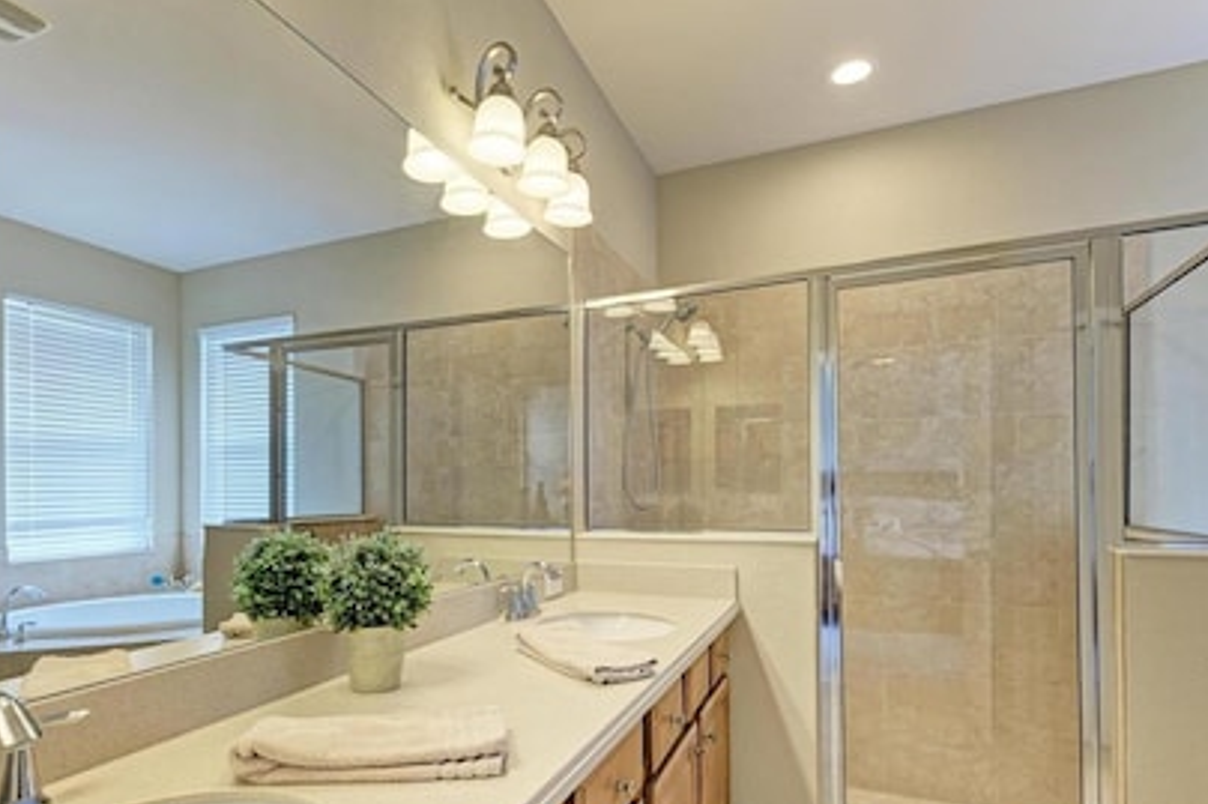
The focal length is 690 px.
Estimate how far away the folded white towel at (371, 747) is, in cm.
85.4
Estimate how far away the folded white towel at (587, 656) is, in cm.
136.9
